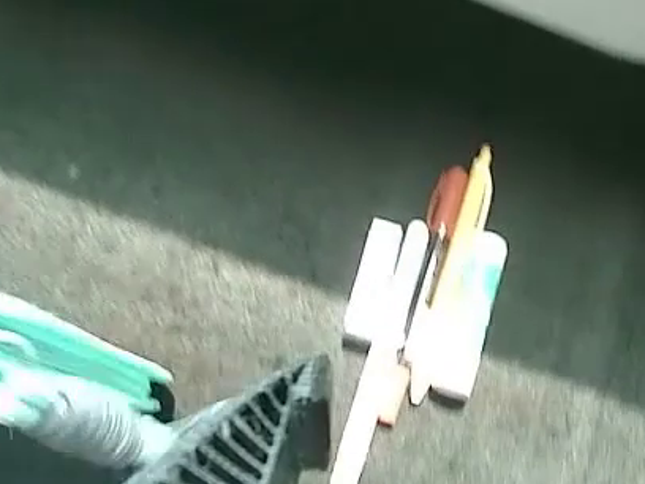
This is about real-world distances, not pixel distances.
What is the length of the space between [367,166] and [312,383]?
30.8 cm

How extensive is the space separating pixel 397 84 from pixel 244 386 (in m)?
0.209

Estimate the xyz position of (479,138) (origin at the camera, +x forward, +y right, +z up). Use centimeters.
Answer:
(43.4, 9.6, 6.3)

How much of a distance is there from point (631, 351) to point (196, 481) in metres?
0.340

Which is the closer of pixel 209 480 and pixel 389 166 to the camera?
pixel 209 480

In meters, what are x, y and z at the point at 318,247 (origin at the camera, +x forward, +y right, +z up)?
(0.398, -0.002, -0.003)

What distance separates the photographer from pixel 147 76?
0.443 meters

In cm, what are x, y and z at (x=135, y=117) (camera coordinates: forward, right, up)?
(43.0, -10.9, 7.2)

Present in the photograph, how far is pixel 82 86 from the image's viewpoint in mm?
439

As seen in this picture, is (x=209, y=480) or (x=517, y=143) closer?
(x=209, y=480)

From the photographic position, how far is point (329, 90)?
444 millimetres

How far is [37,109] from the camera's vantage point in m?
0.431

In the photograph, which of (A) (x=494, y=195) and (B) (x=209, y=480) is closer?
(B) (x=209, y=480)

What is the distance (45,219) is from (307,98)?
0.542ft

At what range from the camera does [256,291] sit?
1.263 ft

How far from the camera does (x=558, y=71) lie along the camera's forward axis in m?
0.456

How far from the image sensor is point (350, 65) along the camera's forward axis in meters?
0.453

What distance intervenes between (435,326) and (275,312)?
0.086 metres

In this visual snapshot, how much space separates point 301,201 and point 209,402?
0.402 ft

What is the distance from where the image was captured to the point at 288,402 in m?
0.120

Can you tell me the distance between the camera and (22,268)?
0.392 m
